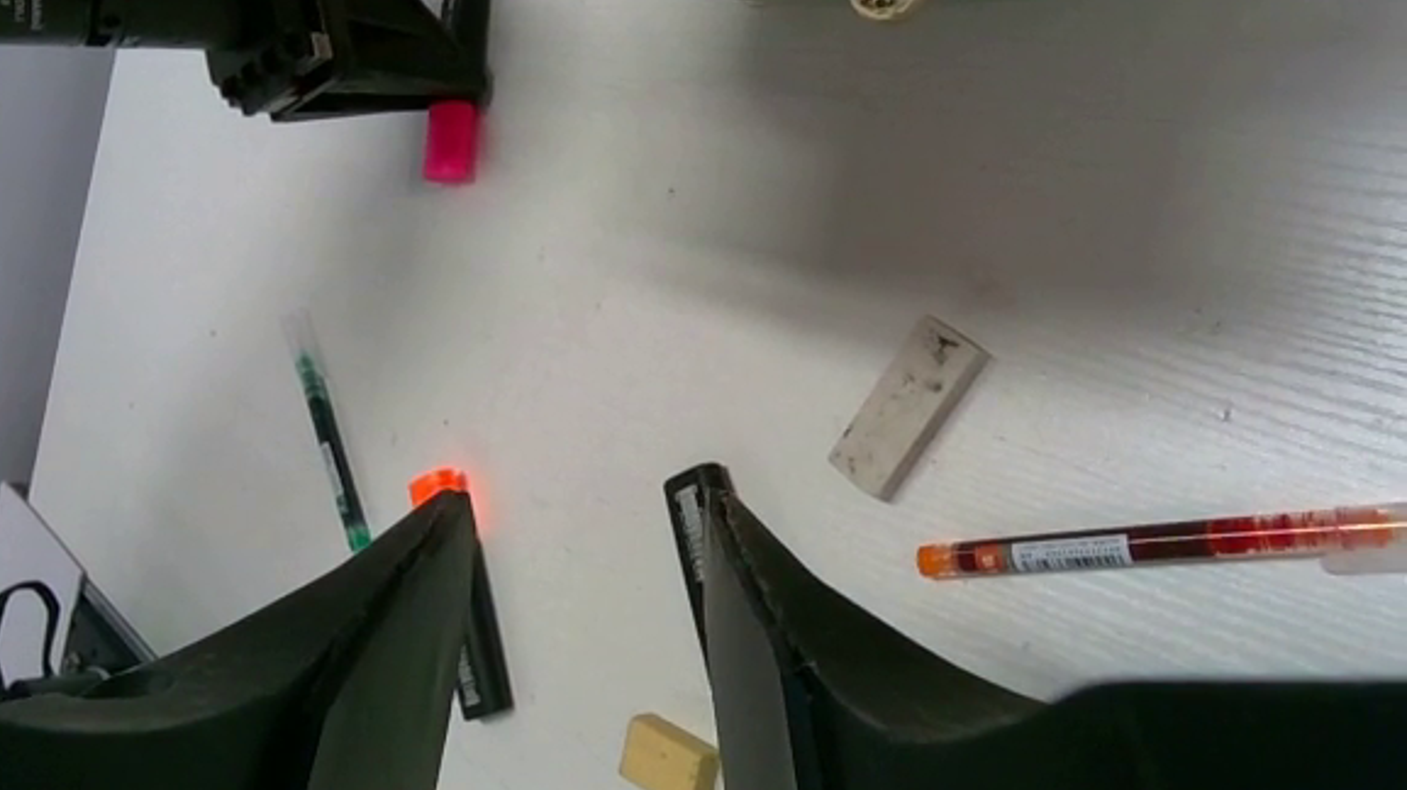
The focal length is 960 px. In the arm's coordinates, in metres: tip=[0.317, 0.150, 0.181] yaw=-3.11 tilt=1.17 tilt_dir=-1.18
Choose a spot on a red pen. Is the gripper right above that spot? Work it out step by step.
Red pen: pixel (1161, 542)
Spot straight below the gripper: (974, 533)
Gap right in the picture ≈ 0.048 m
Gap up in the picture ≈ -0.003 m
Picture right, in the arm's axes = (cos(yaw), sin(yaw)) = (cos(-3.11), sin(-3.11)) = (-1.000, -0.032)
Picture up, in the arm's axes = (-sin(yaw), cos(yaw)) = (0.032, -1.000)
Move = gap right × picture right + gap up × picture up = 0.048 × (-1.000, -0.032) + (-0.003) × (0.032, -1.000) = (-0.048, 0.001) m
Goal = tip + move = (0.317, 0.150) + (-0.048, 0.001) = (0.269, 0.151) m
Length of the move = √((-0.048)² + 0.001²) = 0.048 m
Lined up (within 0.02 m)? 0.048 ≥ 0.02, so no
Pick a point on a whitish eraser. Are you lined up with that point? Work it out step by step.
Whitish eraser: pixel (910, 405)
Spot straight below the gripper: (974, 533)
Gap right in the picture ≈ -0.015 m
Gap up in the picture ≈ 0.037 m
Picture right, in the arm's axes = (cos(yaw), sin(yaw)) = (cos(-3.11), sin(-3.11)) = (-1.000, -0.032)
Picture up, in the arm's axes = (-sin(yaw), cos(yaw)) = (0.032, -1.000)
Move = gap right × picture right + gap up × picture up = -0.015 × (-1.000, -0.032) + 0.037 × (0.032, -1.000) = (0.016, -0.037) m
Goal = tip + move = (0.317, 0.150) + (0.016, -0.037) = (0.333, 0.113) m
Length of the move = √(0.016² + (-0.037)²) = 0.040 m
Lined up (within 0.02 m)? 0.040 ≥ 0.02, so no
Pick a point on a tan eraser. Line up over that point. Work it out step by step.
Tan eraser: pixel (669, 764)
Spot straight below the gripper: (974, 533)
Gap right in the picture ≈ -0.108 m
Gap up in the picture ≈ -0.078 m
Picture right, in the arm's axes = (cos(yaw), sin(yaw)) = (cos(-3.11), sin(-3.11)) = (-1.000, -0.032)
Picture up, in the arm's axes = (-sin(yaw), cos(yaw)) = (0.032, -1.000)
Move = gap right × picture right + gap up × picture up = -0.108 × (-1.000, -0.032) + (-0.078) × (0.032, -1.000) = (0.106, 0.081) m
Goal = tip + move = (0.317, 0.150) + (0.106, 0.081) = (0.423, 0.231) m
Length of the move = √(0.106² + 0.081²) = 0.133 m
Lined up before moving (within 0.02 m)? 0.133 ≥ 0.02, so no
